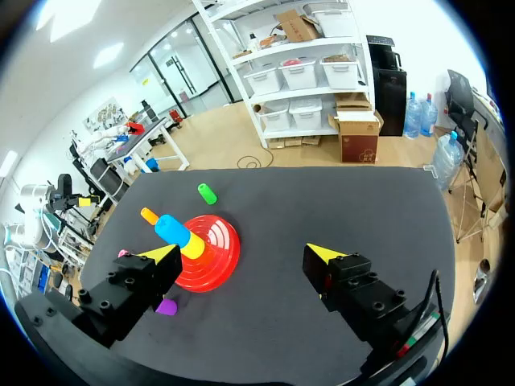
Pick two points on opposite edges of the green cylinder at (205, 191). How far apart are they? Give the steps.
Actual span ~ 5.8 cm
Opposite edges: (200, 184), (214, 202)
Apparent span = sqrt((214 - 200)**2 + (202 - 184)**2) = 23 px
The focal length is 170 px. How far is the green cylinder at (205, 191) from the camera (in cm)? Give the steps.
Distance = focal length * actual span / apparent span = 170 * 5.8 / 23 = 42.9 cm
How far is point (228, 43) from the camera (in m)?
1.513
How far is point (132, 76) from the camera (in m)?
3.324
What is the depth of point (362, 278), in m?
0.060
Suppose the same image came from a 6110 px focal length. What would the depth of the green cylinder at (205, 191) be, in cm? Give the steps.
Distance = focal length * actual span / apparent span = 6110 * 5.8 / 23 = 1540.8 cm
